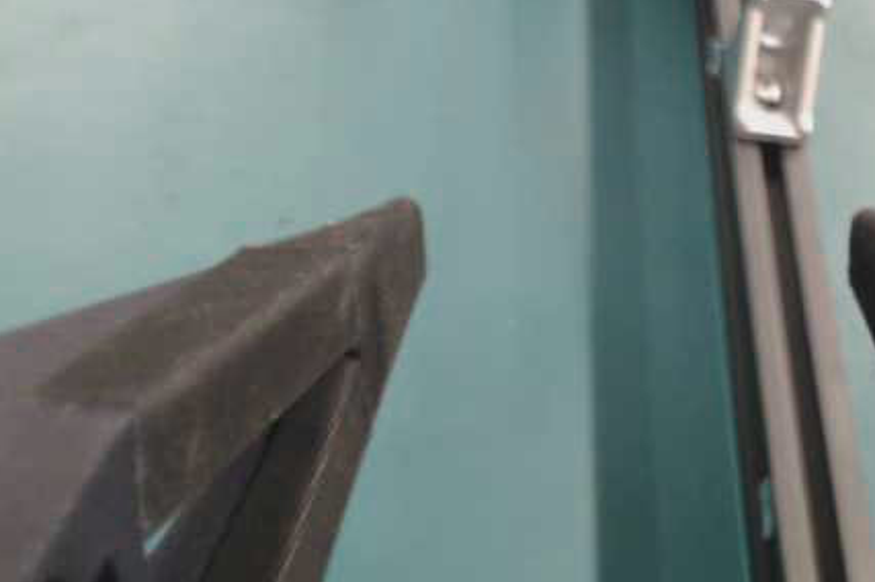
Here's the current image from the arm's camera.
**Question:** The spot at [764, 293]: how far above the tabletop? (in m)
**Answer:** 0.036

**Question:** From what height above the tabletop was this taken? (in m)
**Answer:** 0.254

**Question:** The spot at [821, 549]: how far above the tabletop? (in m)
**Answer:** 0.033

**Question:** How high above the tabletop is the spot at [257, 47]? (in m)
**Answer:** 0.000

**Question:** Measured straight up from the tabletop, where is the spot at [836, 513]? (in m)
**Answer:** 0.037

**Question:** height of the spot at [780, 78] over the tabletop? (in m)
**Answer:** 0.040

